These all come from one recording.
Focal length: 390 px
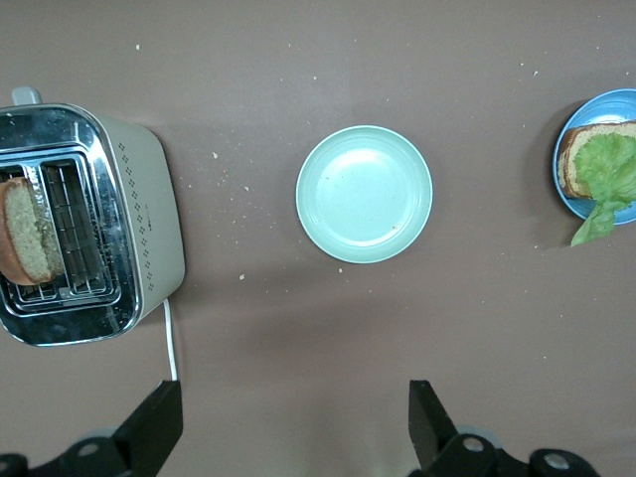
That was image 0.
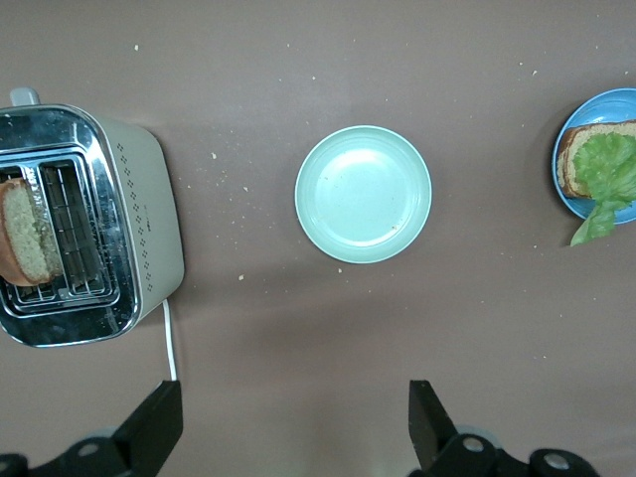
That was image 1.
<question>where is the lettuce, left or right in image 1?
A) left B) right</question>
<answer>B)</answer>
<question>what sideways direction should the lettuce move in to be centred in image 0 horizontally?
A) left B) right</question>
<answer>A)</answer>
